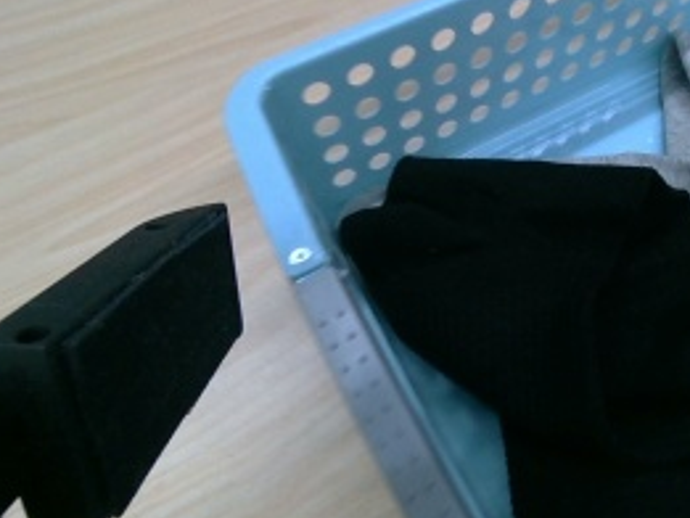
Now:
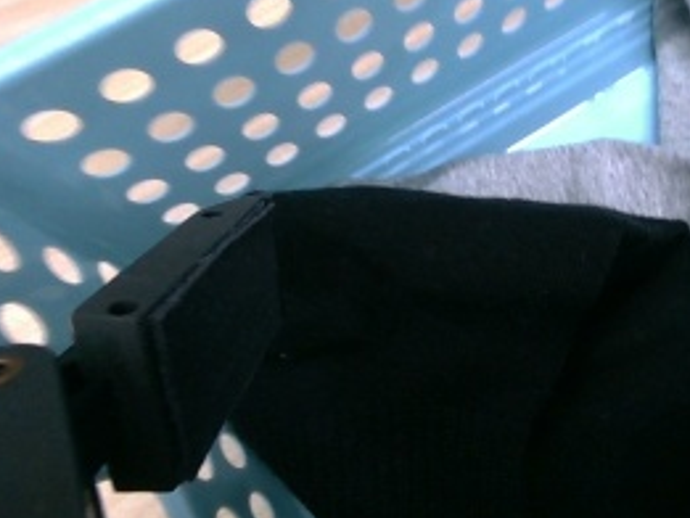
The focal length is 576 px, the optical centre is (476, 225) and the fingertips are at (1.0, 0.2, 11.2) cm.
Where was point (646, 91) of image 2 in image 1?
[656, 126]
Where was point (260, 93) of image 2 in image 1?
[419, 94]
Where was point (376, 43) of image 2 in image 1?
[489, 72]
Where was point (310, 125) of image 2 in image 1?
[436, 125]
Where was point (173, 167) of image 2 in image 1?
[355, 138]
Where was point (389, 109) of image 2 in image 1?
[483, 125]
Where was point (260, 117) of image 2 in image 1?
[413, 112]
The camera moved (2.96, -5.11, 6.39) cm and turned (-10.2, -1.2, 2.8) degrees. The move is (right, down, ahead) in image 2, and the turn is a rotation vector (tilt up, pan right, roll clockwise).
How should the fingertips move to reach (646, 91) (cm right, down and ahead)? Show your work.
In image 1: (656, 126)
Lens distortion: small
With the camera's turn undone = (656, 126) rotated by (10.2, 1.2, -2.8) degrees = (671, 5)
Shift in y = 5 - 91 = -86 px
Pixels from centre = 5 - 225 = -220 px
Depth = (focal length × move down - pixels from centre × move ahead) / shift = (576 × (-5.11) - (-220) × 6.39) / (-86) = (-2943.36 - (-1405.8)) / (-86) = -1537.56 / (-86) = 17.9 cm
Right of the camera = (x - centre x) × depth / focal length = (646 - 476) × 17.9 / 576 = 5.3 cm
Down from the camera = (y - centre y) × depth / focal length = (91 - 225) × 17.9 / 576 = -4.2 cm
From the fingertips = (right, down, depth) - fingertips = (5.3, -4.2, 17.9) - (1.0, 0.2, 11.2) = (4.3, -4.4, 6.7) cm
Between the fingers? no
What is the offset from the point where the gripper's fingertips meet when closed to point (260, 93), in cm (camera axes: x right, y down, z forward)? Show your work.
In image 1: (419, 94)
Lens distortion: small
With the camera's turn undone = (419, 94) rotated by (10.2, 1.2, -2.8) degrees = (419, -16)
Shift in x = 419 - 260 = 159 px
Pixels from centre = 419 - 476 = -57 px
Depth = (focal length × move right - pixels from centre × move ahead) / shift = (576 × 2.96 - (-57) × 6.39) / 159 = (1704.96 - (-364.23)) / 159 = 2069.19 / 159 = 13.0 cm
Right of the camera = (x - centre x) × depth / focal length = (260 - 476) × 13.0 / 576 = -4.9 cm
Down from the camera = (y - centre y) × depth / focal length = (93 - 225) × 13.0 / 576 = -3.0 cm
From the fingertips = (right, down, depth) - fingertips = (-4.9, -3.0, 13.0) - (1.0, 0.2, 11.2) = (-5.9, -3.2, 1.8) cm
Between the fingers? no
